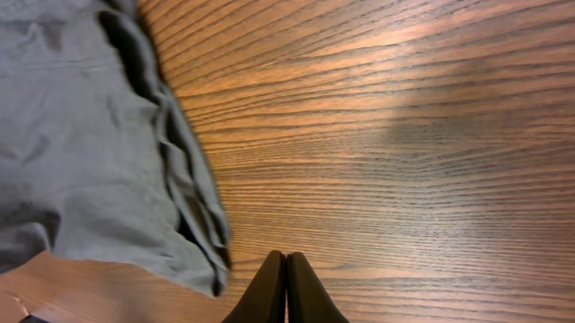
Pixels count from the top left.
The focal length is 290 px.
What's the approach distance from the fingertips to the grey cloth at pixel (110, 200)? Tell me briefly.
About 0.228 meters, forward only.
How should I move, left or right, to get my gripper in line with the grey cloth at pixel (110, 200)? Tell me briefly.
Easy: left.
